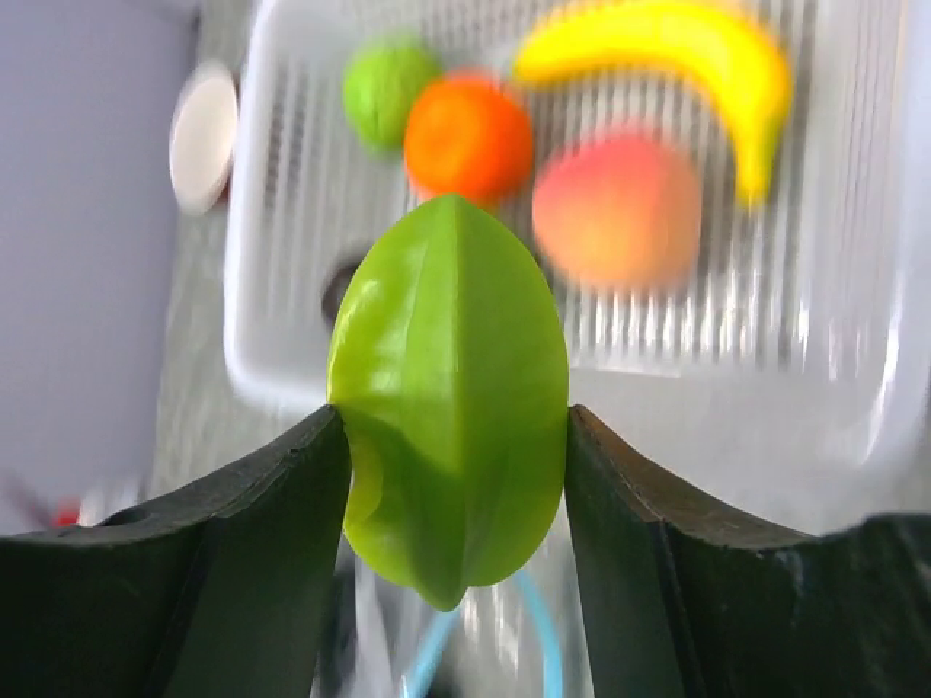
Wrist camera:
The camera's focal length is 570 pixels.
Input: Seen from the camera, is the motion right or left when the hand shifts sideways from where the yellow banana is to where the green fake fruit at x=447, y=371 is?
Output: left
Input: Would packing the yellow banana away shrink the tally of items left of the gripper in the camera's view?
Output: no
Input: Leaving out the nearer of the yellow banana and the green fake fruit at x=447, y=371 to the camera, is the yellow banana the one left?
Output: yes
